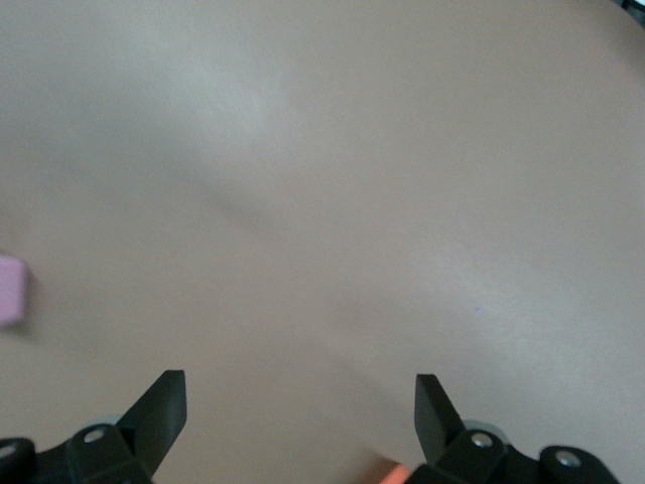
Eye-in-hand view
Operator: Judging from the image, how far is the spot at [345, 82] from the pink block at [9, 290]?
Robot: around 38.9 centimetres
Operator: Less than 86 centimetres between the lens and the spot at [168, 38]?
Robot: yes
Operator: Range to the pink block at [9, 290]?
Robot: around 38.5 centimetres
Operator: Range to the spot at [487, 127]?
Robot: around 37.3 centimetres
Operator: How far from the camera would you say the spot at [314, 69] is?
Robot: around 37.2 centimetres
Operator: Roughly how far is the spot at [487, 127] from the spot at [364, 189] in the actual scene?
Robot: around 13.1 centimetres
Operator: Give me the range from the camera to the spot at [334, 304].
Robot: around 39.1 centimetres
